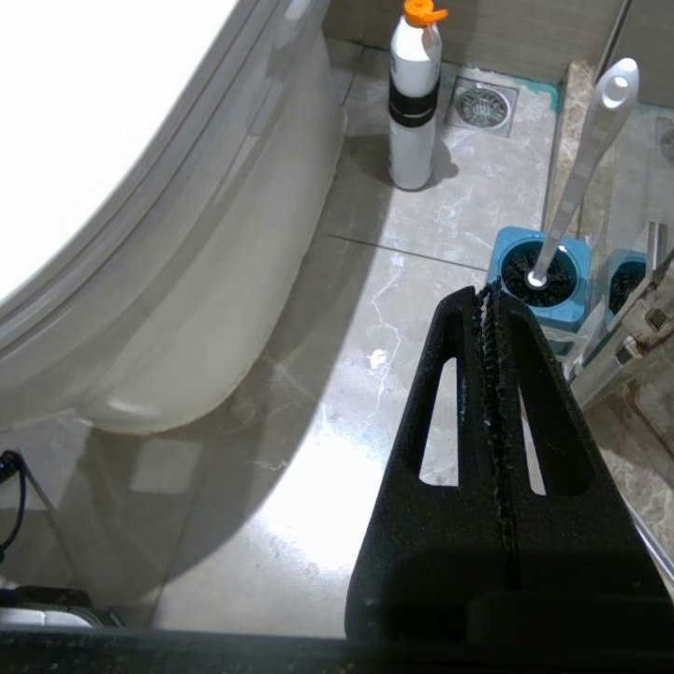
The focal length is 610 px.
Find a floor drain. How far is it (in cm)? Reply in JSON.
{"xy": [482, 109], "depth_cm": 91.6}
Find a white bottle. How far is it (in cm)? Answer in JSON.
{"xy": [416, 45], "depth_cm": 64.4}
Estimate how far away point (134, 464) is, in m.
0.684
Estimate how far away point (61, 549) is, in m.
0.648
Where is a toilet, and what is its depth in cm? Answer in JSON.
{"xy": [79, 155], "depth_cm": 32.3}
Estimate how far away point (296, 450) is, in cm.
69.8
